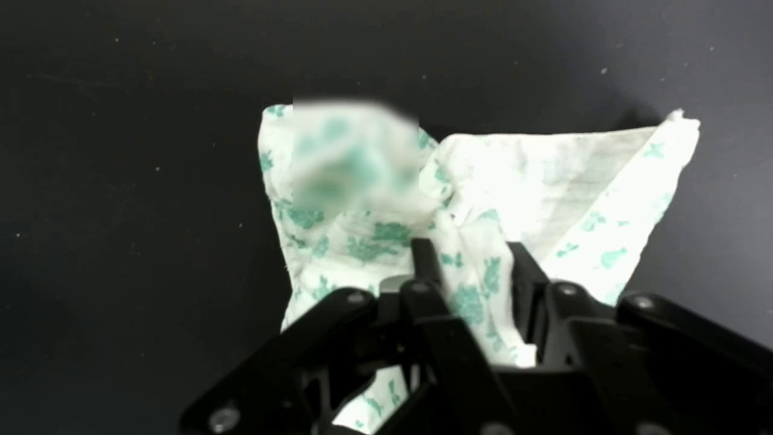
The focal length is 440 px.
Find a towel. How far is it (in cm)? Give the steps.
Pixel: (371, 188)
Edges: (277, 230), (647, 239)
Size in pixels = √((647 − 277)² + (239 − 230)²) = 370 px
True size ≈ 15.5 cm
Depth = focal length × true size ÷ size in pixels = 440 × 15.5 ÷ 370 = 18.4 cm
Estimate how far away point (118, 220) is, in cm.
21.7
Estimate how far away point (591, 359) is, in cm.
9.0
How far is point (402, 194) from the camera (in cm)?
17.3
